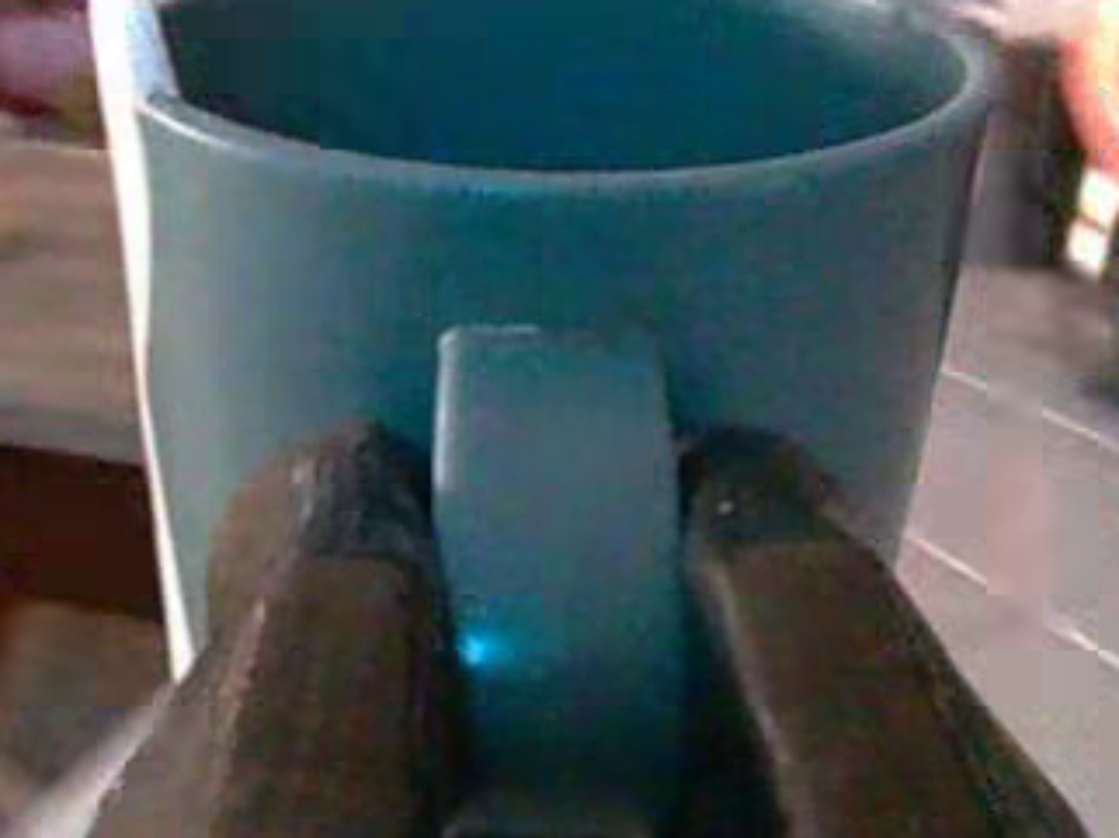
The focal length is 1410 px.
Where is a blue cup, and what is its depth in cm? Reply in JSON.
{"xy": [543, 210], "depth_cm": 8.8}
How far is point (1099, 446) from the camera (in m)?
0.424
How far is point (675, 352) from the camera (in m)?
0.095
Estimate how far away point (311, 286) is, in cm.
9.6
